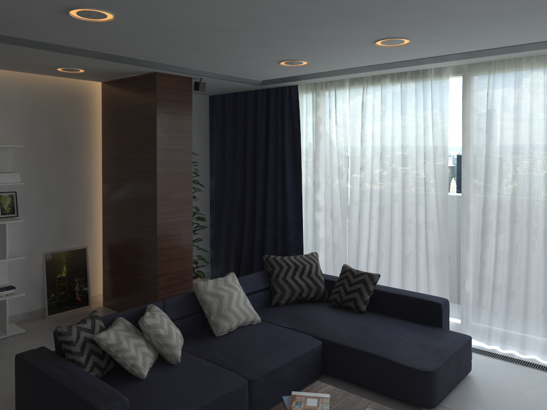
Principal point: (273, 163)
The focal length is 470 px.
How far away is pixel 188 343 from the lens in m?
3.57

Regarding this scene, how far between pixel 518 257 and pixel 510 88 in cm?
147

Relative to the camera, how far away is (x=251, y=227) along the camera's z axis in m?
6.11

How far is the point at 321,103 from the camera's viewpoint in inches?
216

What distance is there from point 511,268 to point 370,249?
55.7 inches

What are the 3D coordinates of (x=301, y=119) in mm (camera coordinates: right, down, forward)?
(328, -513, 5619)

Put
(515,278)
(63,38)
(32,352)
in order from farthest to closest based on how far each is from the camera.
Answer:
1. (515,278)
2. (63,38)
3. (32,352)

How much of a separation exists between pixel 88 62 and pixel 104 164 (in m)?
1.47

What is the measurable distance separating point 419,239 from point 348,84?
5.99ft

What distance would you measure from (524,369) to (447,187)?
1635 millimetres

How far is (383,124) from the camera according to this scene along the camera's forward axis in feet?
16.1

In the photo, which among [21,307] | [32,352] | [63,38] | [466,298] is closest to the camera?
[32,352]

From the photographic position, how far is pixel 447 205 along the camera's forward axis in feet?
14.8

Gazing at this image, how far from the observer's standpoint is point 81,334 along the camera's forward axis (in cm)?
291

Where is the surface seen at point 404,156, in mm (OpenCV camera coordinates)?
(1320, -68, 4749)

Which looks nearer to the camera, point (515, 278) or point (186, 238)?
point (515, 278)

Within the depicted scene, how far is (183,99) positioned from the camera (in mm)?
4933

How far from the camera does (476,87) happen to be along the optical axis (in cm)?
428

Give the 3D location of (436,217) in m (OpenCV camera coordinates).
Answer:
(1.59, 0.53, 4.58)

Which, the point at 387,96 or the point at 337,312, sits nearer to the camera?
the point at 337,312

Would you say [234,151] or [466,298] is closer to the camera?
[466,298]

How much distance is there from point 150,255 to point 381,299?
7.51 ft

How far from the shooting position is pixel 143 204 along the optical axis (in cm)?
484
